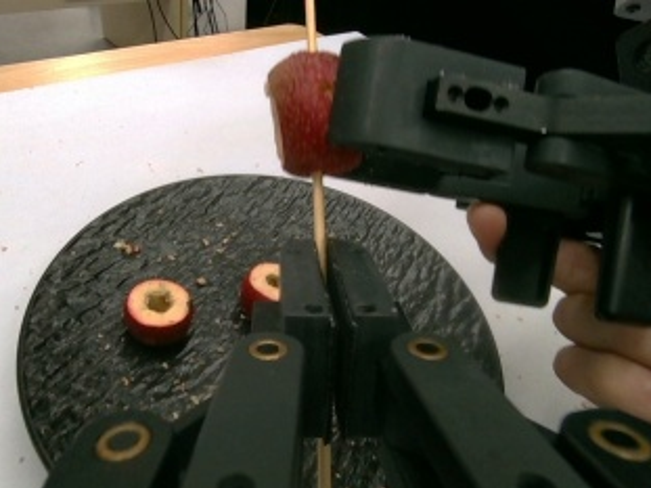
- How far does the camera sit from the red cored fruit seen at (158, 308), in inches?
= 7.8
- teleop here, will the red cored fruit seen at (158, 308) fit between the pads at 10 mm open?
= Nope.
